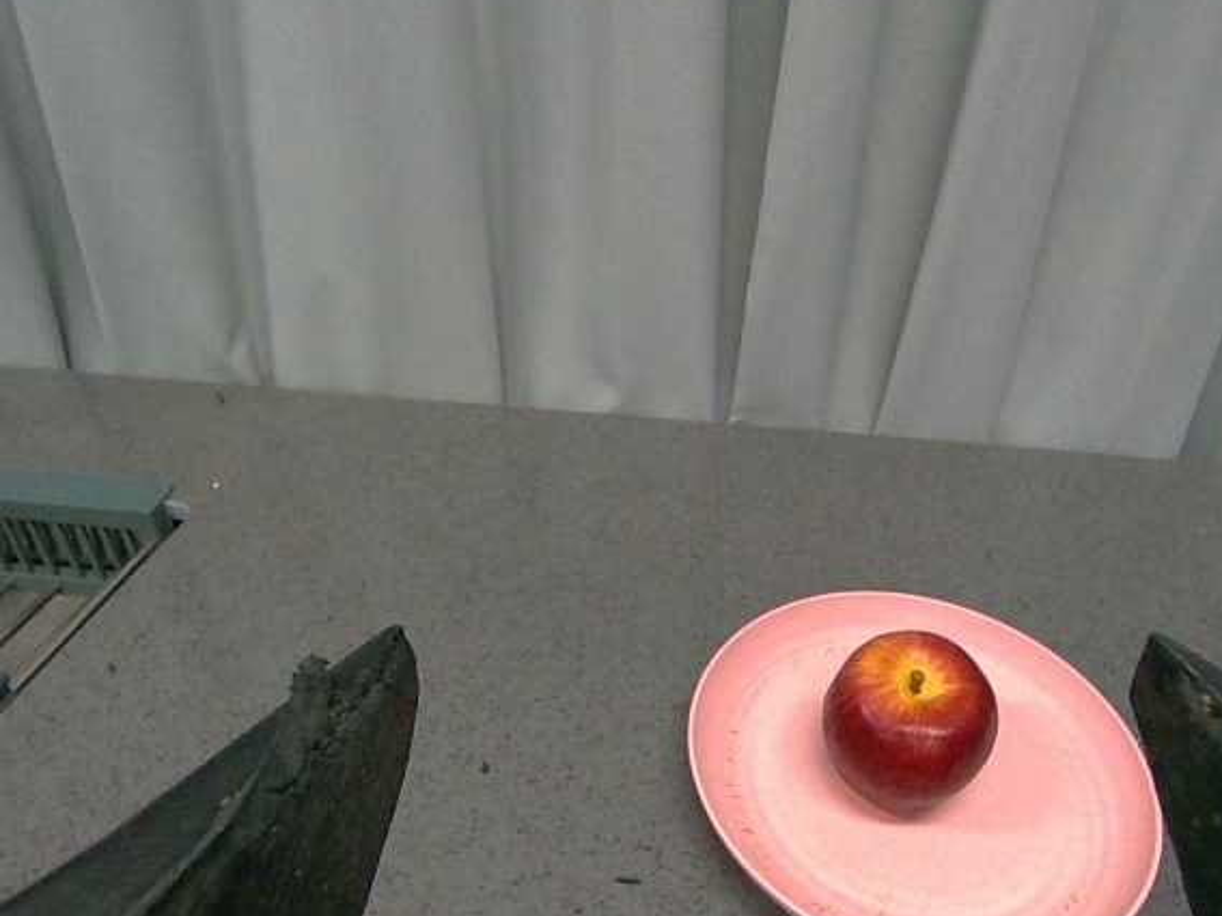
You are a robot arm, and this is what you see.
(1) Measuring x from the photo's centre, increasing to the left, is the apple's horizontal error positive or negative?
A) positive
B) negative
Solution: B
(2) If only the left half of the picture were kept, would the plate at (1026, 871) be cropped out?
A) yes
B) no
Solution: A
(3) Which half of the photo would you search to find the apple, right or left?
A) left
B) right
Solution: B
